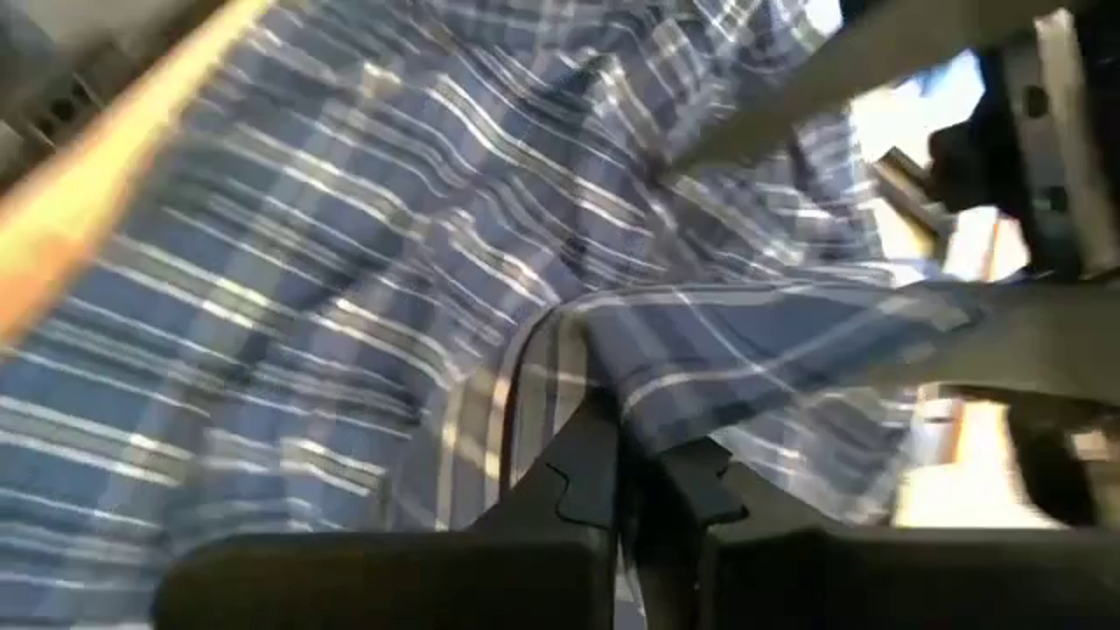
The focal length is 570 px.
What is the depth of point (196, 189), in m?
0.390
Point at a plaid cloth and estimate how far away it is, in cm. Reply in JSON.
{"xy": [406, 233], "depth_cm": 45.9}
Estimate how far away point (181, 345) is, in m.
0.368
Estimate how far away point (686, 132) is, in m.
0.503
